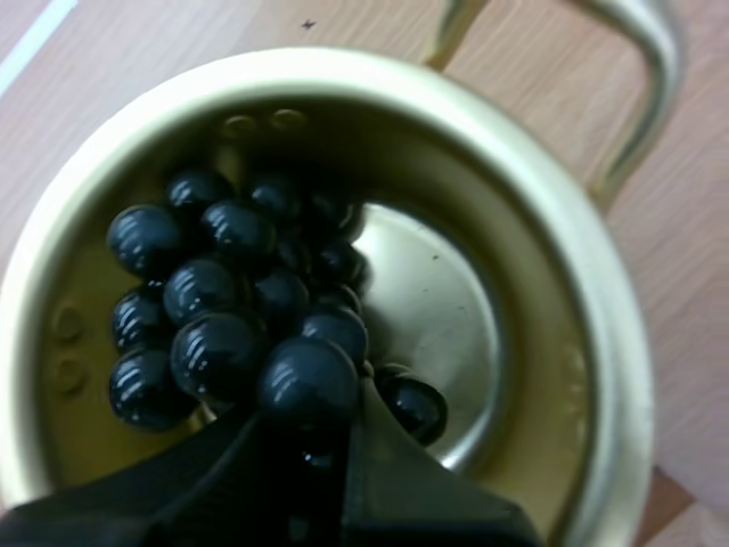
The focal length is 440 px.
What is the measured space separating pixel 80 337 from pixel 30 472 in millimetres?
38

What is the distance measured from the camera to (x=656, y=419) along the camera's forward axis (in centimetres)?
15.1

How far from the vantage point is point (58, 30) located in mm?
208

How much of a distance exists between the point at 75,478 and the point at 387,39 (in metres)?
0.189

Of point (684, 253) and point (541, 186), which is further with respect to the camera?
point (684, 253)

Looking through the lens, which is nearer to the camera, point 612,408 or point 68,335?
point 612,408

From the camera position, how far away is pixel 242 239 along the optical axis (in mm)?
120

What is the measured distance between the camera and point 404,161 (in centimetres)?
13.0

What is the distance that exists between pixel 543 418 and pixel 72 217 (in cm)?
14.1

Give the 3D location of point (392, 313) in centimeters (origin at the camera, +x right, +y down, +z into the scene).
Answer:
(1.0, 1.4, 16.9)

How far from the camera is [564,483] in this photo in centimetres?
9.8

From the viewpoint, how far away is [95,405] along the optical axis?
140mm

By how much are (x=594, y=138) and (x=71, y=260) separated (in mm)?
177

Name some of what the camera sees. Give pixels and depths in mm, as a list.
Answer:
- grapes (214,348): 97 mm
- pot (615,343): 87 mm

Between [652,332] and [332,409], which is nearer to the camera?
[332,409]

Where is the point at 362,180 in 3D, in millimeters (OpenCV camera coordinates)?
(-2, -35, 158)

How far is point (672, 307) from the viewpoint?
15.2 cm

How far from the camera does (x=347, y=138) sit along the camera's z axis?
0.419 ft
